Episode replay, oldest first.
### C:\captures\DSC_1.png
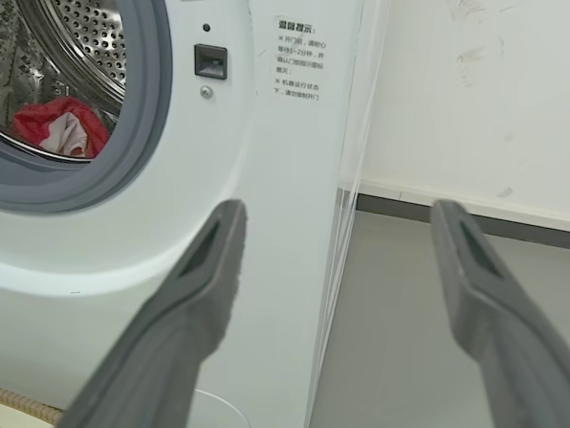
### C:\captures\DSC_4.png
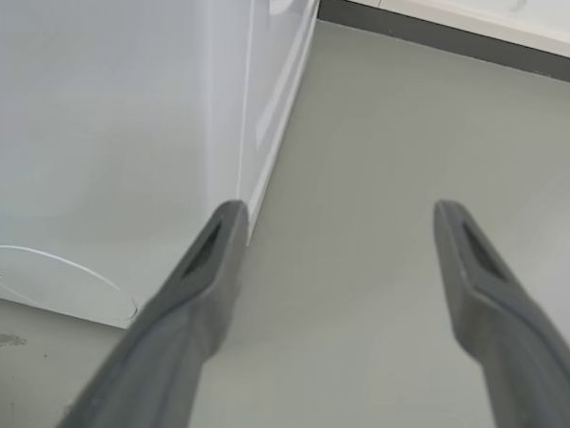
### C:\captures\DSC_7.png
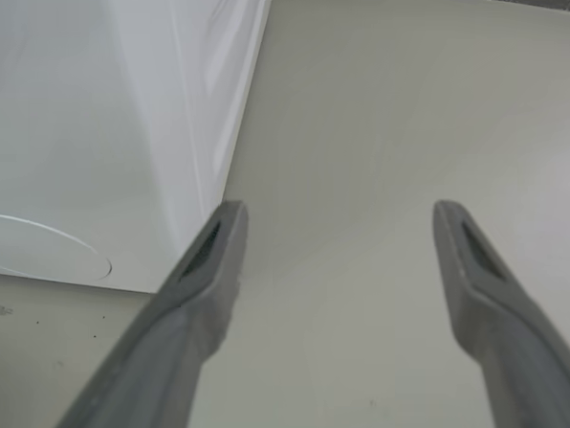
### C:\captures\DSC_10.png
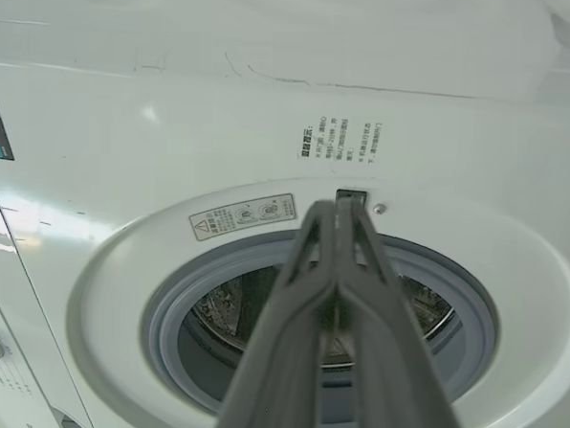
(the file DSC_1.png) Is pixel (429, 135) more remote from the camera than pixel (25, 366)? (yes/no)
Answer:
Yes
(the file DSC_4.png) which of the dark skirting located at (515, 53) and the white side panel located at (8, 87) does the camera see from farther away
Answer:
The dark skirting
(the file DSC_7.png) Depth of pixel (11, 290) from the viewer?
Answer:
17.5 in
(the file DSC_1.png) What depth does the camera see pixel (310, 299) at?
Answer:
15.9 in
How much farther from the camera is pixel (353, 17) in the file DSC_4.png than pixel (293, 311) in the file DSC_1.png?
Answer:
14.8 in
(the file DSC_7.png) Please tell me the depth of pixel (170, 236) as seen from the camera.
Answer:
13.0 in
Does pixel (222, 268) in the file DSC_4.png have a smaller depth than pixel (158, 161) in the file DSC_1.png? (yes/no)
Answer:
Yes
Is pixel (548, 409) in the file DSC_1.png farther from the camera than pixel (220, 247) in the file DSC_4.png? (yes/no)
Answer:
No
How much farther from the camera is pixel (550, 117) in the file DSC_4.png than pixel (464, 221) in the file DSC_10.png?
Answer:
13.9 in
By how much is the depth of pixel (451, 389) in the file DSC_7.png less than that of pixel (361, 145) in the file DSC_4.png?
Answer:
8.6 in
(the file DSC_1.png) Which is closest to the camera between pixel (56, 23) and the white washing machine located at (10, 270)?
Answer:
The white washing machine located at (10, 270)
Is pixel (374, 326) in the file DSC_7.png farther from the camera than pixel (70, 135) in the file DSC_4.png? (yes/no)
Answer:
Yes
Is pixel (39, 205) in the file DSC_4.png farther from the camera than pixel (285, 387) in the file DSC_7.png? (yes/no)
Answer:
No
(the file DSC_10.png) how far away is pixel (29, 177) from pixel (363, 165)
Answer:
8.7 in
